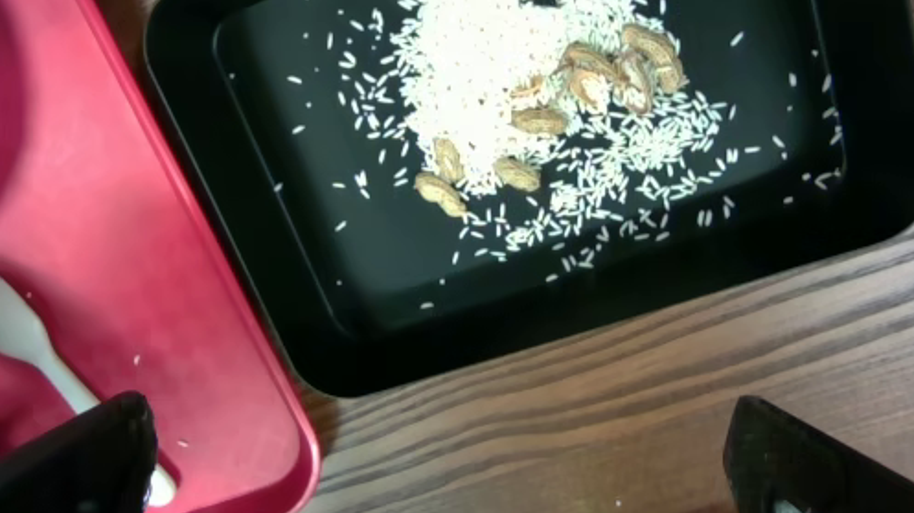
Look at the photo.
fingertips to the black tray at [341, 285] under 50 centimeters? Return a boolean. True
